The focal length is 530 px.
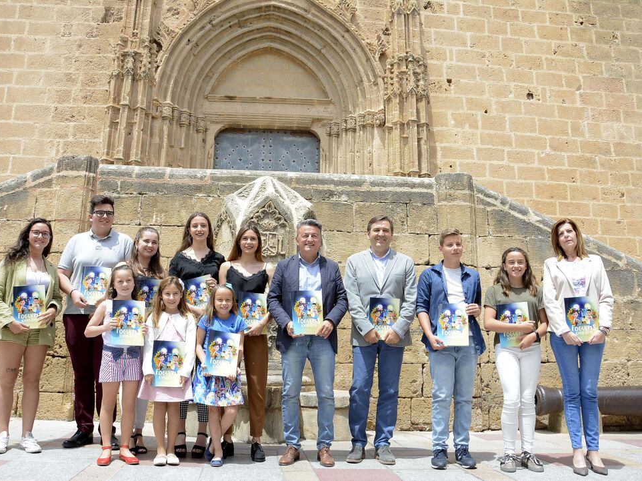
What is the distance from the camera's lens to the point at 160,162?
1054 centimetres

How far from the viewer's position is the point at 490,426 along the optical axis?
6055 mm

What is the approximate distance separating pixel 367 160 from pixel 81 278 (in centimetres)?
753

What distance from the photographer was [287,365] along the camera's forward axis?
4007 mm

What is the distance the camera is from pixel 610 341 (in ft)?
21.0

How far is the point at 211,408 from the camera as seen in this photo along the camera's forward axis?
3731 millimetres

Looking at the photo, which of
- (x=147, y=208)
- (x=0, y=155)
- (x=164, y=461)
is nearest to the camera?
(x=164, y=461)

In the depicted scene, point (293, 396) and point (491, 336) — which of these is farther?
point (491, 336)

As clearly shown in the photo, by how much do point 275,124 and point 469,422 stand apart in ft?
29.2

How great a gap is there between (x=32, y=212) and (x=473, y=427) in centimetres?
572

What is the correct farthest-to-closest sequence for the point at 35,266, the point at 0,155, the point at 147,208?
the point at 0,155
the point at 147,208
the point at 35,266

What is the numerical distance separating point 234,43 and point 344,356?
8200mm

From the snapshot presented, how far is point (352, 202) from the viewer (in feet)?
21.3

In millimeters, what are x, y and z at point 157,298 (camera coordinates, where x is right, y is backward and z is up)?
(-1218, -3890, -430)

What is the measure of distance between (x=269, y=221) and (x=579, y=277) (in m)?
2.83

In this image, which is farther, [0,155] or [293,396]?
[0,155]

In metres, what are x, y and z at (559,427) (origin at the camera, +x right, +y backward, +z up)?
(2.64, -5.87, -2.07)

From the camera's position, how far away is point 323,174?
652 cm

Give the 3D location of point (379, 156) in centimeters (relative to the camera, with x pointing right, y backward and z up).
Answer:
(120, -1092, 175)

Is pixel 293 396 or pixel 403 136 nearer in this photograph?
pixel 293 396

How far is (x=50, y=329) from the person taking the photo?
4157 mm

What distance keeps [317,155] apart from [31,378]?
8620mm

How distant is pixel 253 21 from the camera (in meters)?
11.6
